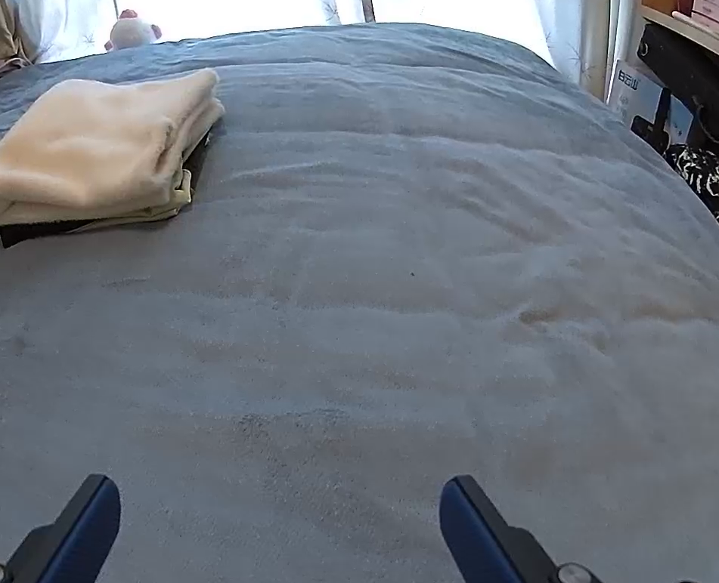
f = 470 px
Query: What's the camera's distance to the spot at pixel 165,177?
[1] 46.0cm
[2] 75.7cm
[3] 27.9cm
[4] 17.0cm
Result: [1] 46.0cm
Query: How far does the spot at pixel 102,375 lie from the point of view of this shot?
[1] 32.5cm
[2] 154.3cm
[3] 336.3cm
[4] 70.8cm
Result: [1] 32.5cm
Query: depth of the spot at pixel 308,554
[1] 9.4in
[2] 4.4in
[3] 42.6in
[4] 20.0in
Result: [1] 9.4in
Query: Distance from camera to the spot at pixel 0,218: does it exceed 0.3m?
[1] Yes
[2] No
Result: [1] Yes
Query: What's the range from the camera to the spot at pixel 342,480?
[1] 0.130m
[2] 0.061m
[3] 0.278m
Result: [3] 0.278m
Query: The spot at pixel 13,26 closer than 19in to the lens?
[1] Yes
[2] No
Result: [2] No
